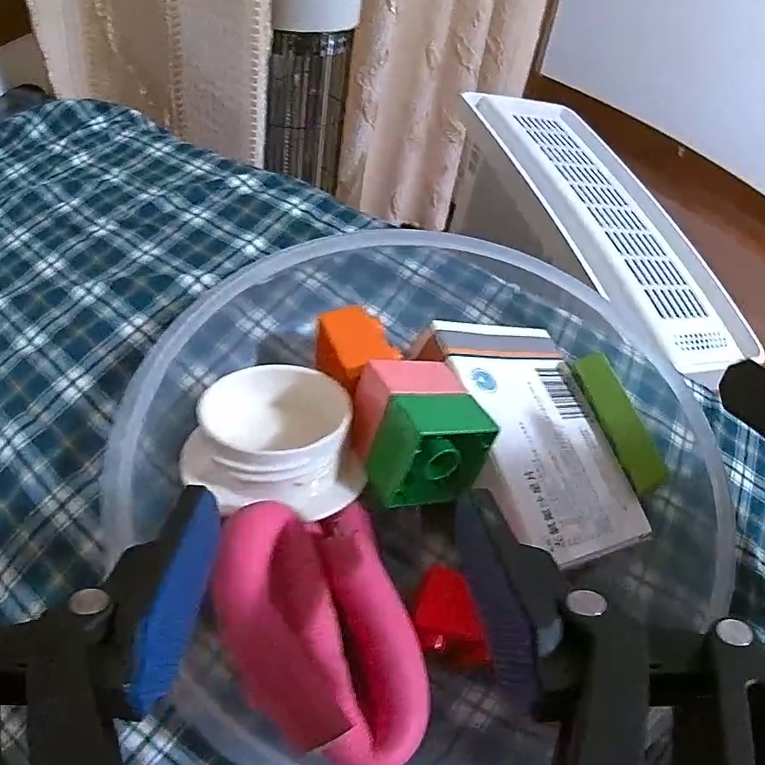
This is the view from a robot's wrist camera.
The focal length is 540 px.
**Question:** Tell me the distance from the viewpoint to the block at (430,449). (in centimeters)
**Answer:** Roughly 16.1 centimeters

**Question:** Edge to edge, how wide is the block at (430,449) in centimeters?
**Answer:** Roughly 3.9 centimeters

